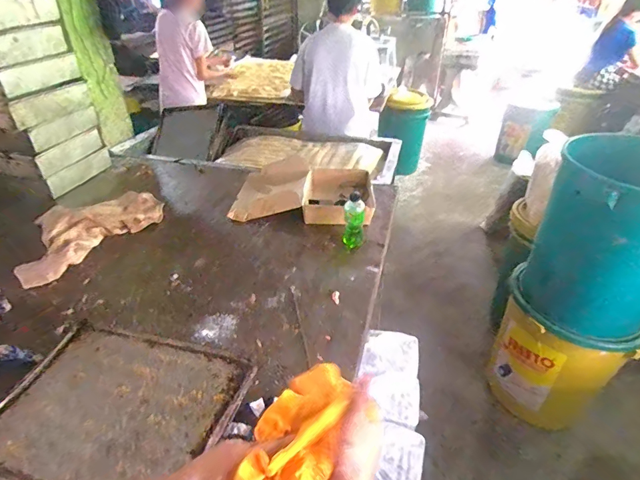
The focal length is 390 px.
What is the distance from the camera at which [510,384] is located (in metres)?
1.553

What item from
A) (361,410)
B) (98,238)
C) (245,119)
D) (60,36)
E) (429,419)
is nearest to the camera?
(361,410)

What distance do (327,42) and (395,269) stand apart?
150.7cm

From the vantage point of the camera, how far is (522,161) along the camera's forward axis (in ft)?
7.765

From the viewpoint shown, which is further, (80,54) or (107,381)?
(80,54)

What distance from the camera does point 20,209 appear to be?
4.867 feet

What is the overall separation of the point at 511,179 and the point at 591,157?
1208 millimetres

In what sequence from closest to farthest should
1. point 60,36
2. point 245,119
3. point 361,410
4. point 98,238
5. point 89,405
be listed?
1. point 361,410
2. point 89,405
3. point 98,238
4. point 60,36
5. point 245,119

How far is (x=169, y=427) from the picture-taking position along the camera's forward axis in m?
0.725

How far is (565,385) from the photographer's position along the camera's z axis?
4.604ft

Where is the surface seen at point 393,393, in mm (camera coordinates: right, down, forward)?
(247, 512, 1339)

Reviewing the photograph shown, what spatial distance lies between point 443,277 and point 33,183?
217.5 centimetres

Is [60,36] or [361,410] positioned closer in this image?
[361,410]

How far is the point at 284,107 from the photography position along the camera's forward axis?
2.663 metres

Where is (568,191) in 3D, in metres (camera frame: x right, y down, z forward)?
(0.827, -0.162, 1.325)

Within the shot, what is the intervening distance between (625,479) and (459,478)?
1.704 feet

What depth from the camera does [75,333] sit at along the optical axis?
92.5 cm

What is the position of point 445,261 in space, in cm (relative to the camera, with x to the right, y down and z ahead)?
(82.4, 13.7, 260.3)

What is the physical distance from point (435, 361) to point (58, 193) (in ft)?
5.956

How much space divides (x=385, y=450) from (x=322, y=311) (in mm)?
515

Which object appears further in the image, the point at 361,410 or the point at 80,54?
the point at 80,54

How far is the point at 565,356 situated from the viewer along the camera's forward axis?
1.394 meters

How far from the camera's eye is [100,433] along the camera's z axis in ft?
2.381
